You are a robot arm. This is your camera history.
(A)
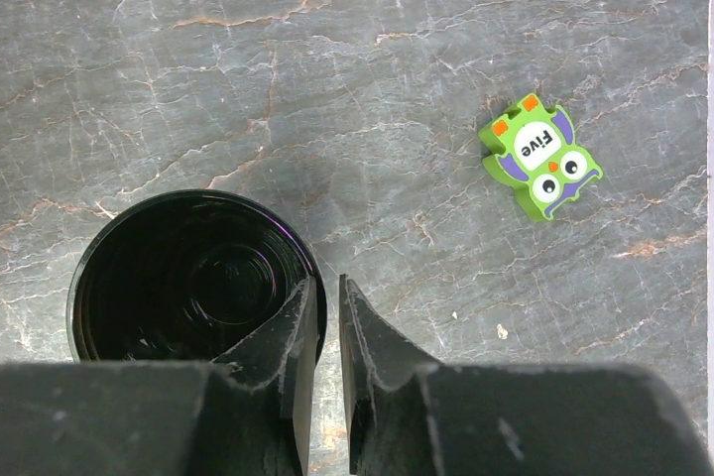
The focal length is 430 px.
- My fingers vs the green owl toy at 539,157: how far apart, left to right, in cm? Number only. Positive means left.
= -12.7
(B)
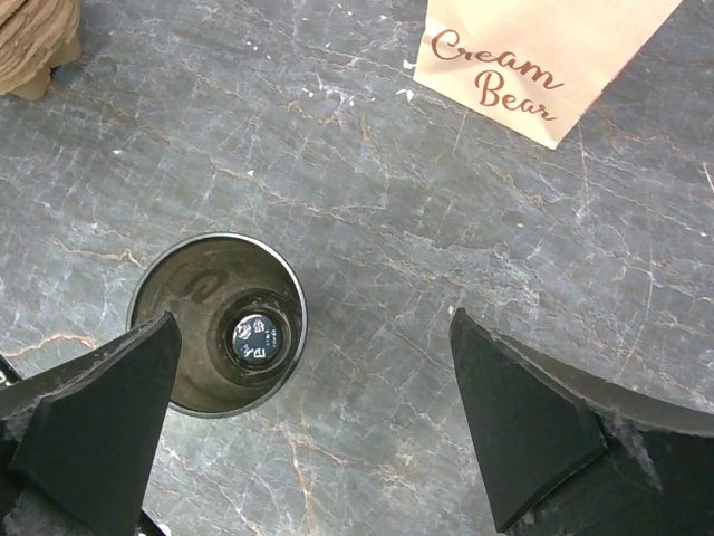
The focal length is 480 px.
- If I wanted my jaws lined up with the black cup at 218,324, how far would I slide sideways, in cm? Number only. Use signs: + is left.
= 6.1
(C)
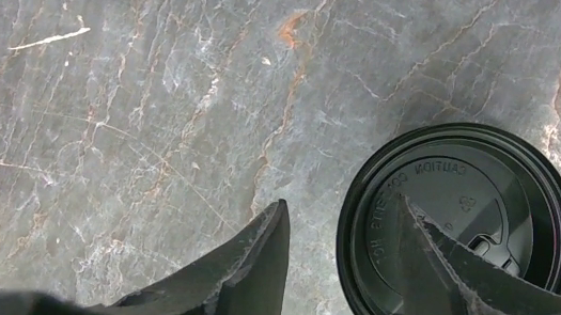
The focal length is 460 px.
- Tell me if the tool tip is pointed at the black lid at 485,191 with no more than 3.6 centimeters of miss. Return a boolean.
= False
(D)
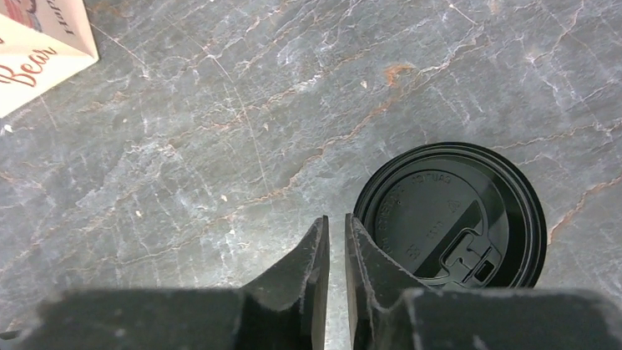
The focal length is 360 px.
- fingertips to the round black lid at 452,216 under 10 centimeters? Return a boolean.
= True
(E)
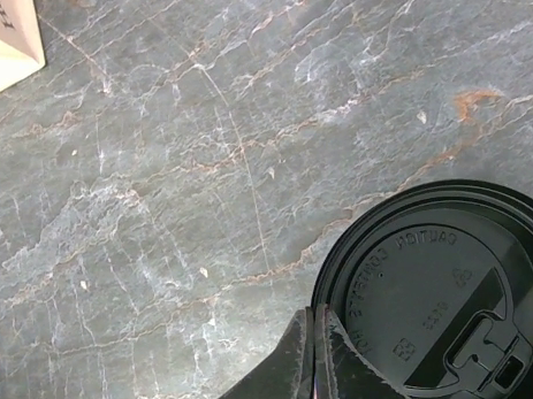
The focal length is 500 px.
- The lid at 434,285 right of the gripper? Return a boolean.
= True
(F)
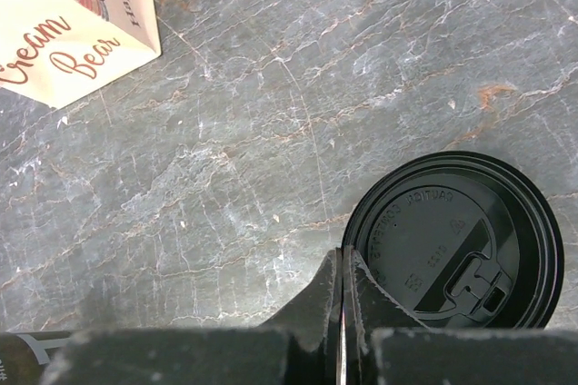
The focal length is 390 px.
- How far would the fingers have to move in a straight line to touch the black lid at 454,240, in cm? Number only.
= 5.7
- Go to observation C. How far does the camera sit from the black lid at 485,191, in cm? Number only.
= 17.9
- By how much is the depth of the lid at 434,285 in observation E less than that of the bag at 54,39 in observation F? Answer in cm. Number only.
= 6.0
